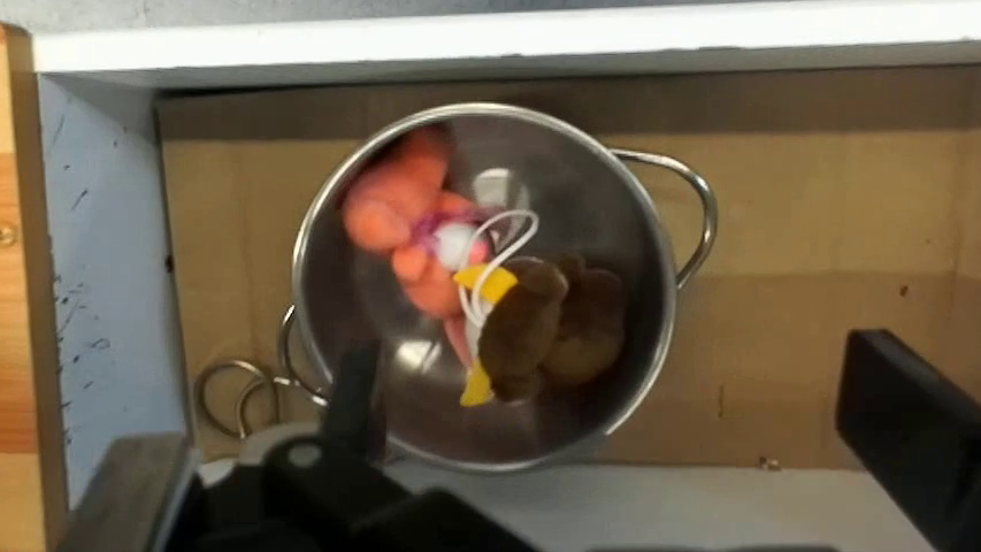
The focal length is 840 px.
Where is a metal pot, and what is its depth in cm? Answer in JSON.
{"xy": [531, 166], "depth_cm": 28.6}
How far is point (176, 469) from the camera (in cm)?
10.7
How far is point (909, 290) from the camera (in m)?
0.30
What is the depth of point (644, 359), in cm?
26.8
